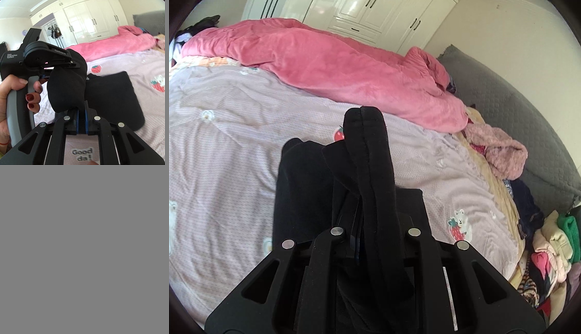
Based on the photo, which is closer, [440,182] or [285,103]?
[285,103]

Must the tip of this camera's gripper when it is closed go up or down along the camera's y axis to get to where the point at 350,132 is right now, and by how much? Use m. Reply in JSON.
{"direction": "up", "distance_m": 0.056}

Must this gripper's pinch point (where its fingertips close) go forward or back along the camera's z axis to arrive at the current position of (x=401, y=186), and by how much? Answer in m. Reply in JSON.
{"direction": "forward", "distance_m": 0.168}

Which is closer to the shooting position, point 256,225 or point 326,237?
point 326,237

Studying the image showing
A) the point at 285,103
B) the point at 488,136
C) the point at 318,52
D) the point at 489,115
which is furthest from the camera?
the point at 489,115

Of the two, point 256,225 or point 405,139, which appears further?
point 405,139

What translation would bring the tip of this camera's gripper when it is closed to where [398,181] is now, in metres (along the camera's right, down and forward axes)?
(0.046, 0.000, 0.172)

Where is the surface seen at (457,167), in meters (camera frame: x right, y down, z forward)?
(0.268, 0.012, 0.466)

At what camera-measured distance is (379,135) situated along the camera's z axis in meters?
0.102

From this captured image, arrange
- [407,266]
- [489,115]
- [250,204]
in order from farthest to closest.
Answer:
[489,115] > [250,204] > [407,266]

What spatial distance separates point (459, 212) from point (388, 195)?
341 millimetres

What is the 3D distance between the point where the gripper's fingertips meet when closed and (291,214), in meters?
0.109

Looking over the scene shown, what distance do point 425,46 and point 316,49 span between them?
106.13 inches

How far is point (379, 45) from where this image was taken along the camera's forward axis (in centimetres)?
200.6

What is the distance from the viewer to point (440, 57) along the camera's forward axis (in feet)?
5.126

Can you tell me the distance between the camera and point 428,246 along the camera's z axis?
2.61 inches

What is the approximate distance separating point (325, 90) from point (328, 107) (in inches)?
1.99

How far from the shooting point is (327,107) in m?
0.337

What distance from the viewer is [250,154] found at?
0.635ft

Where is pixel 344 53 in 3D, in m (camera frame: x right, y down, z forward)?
(-0.084, -0.304, 0.352)

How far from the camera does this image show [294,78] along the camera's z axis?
1.056 ft

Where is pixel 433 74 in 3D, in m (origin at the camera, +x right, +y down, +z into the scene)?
(0.427, -0.653, 0.971)

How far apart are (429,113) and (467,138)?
0.467m

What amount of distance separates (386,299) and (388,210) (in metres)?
0.051

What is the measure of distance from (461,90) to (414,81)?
1.227 meters

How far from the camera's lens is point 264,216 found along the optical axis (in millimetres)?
163

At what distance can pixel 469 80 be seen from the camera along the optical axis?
1.240 meters
